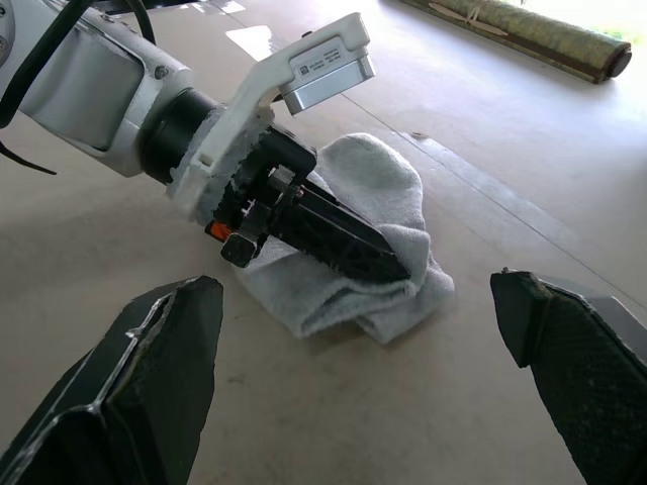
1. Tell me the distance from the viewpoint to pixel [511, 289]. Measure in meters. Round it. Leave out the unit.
0.09
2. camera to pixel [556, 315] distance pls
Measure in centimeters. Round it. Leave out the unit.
8
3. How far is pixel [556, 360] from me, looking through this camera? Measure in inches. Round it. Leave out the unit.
3
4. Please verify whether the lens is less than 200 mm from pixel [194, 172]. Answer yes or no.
Yes.
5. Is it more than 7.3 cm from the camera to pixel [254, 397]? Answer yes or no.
Yes.
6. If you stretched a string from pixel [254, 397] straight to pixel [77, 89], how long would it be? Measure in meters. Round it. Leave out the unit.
0.15
